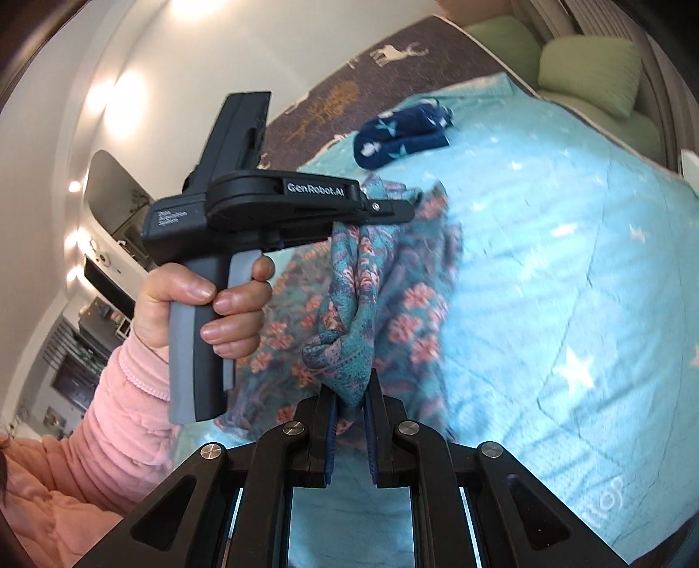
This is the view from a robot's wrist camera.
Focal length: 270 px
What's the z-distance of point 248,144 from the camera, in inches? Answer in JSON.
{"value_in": 5.1}
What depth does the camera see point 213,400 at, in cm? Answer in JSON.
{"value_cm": 14.1}
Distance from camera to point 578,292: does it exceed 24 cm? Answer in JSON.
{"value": false}
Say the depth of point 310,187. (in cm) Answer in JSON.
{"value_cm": 12.3}
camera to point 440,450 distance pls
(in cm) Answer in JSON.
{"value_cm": 6.6}
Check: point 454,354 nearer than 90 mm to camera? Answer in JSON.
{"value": false}
